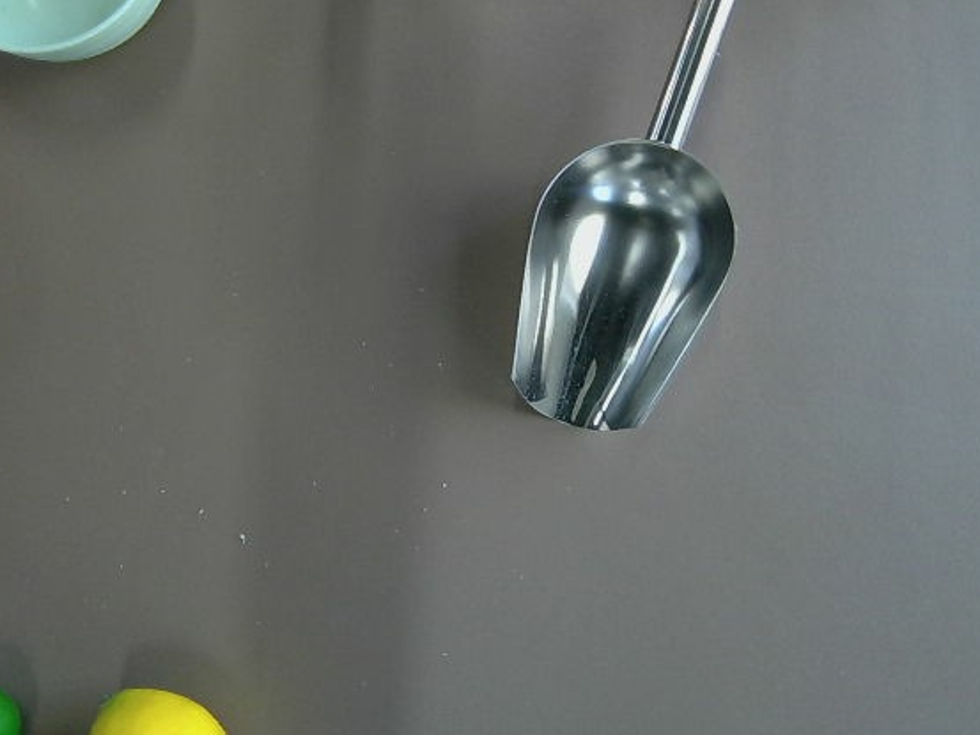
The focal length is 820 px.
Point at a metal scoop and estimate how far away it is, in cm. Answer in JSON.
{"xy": [633, 229], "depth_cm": 42.1}
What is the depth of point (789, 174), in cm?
43.9
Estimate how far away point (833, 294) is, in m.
0.43
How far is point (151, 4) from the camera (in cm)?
45.0
